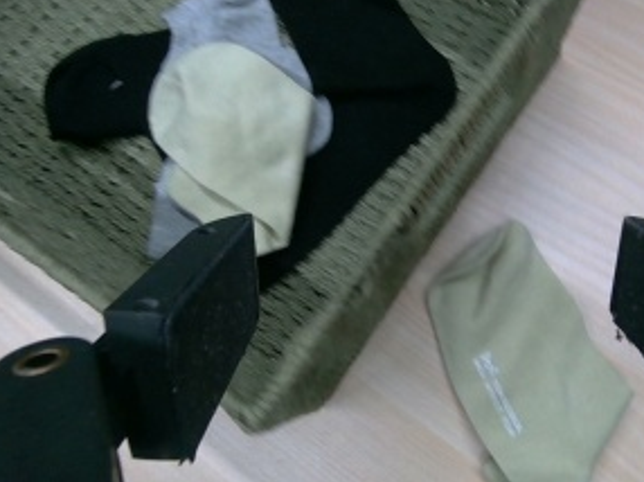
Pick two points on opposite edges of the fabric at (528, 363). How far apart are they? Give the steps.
Actual size ≈ 7.6 cm
Edge pixels: (464, 405), (584, 328)
Size in the image = √((584 − 464)² + (405 − 328)²) = 143 px
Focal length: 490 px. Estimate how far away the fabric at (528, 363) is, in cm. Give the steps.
Depth = focal length × actual size / size in the image = 490 × 7.6 / 143 = 26.0 cm
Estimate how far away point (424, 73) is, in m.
0.295
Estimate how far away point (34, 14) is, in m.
0.342
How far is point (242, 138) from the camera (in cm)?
25.9
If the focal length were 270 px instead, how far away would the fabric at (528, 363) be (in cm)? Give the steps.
Depth = focal length × actual size / size in the image = 270 × 7.6 / 143 = 14.3 cm
